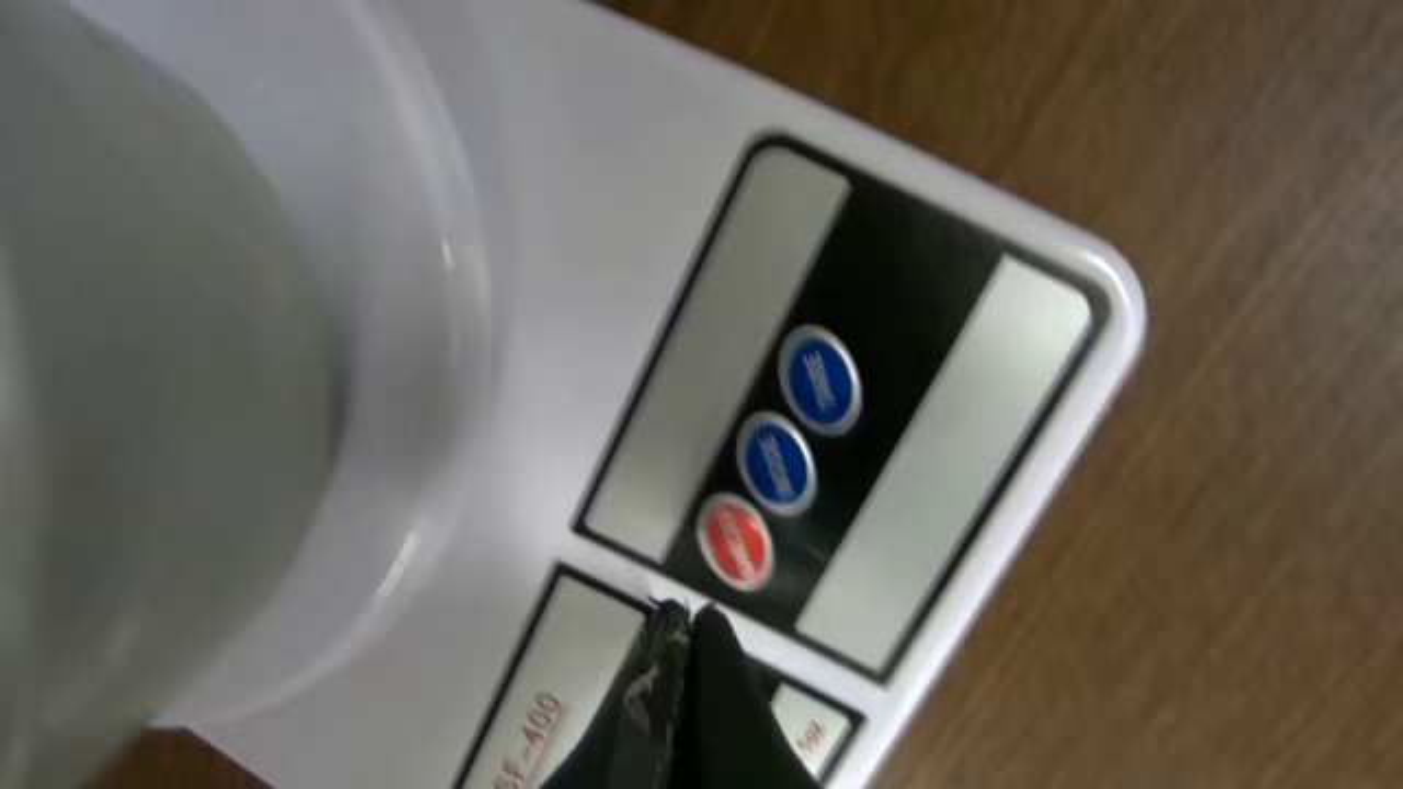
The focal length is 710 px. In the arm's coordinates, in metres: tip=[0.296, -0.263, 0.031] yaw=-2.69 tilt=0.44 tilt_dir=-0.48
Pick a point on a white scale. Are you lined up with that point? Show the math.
White scale: pixel (592, 200)
Where the gripper would land: (729, 595)
Gap right in the picture ≈ -0.020 m
Gap up in the picture ≈ 0.061 m
Picture right, in the arm's axes = (cos(yaw), sin(yaw)) = (cos(-2.69), sin(-2.69)) = (-0.900, -0.436)
Picture up, in the arm's axes = (-sin(yaw), cos(yaw)) = (0.436, -0.900)
Move = gap right * picture right + gap up * picture up = -0.020 * (-0.900, -0.436) + 0.061 * (0.436, -0.900) = (0.045, -0.046) m
New position = tip + move = (0.296, -0.263) + (0.045, -0.046) = (0.341, -0.309) m
Length of the move = sqrt(0.045^2 + (-0.046)^2) = 0.064 m
Lined up (within 0.02 m)? 0.064 >= 0.02, so no
